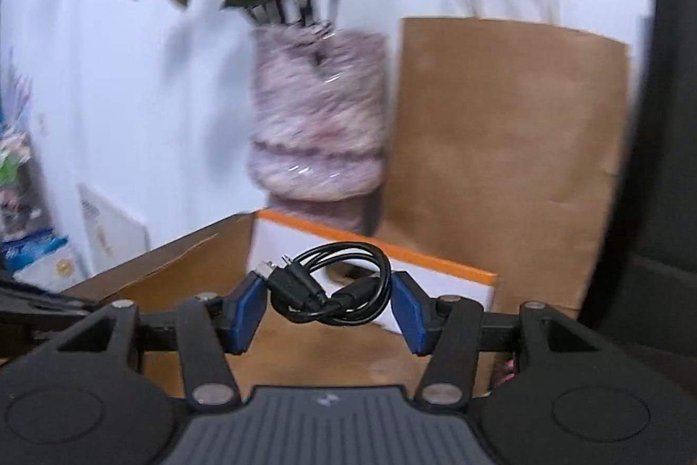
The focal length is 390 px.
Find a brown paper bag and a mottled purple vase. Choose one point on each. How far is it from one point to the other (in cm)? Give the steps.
Brown paper bag: at (510, 120), depth ≈ 28.6 cm
Mottled purple vase: at (318, 84), depth ≈ 31.2 cm
Offset in the image plane ≈ 15.7 cm
Depth offset = 31.2 − 28.6 = 2.6 cm
Distance = √(offset in the image plane² + depth offset²) = √(15.7² + 2.6²) = 15.9 cm
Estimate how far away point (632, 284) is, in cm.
20.6
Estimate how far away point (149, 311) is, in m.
0.265
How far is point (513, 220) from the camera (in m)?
0.292
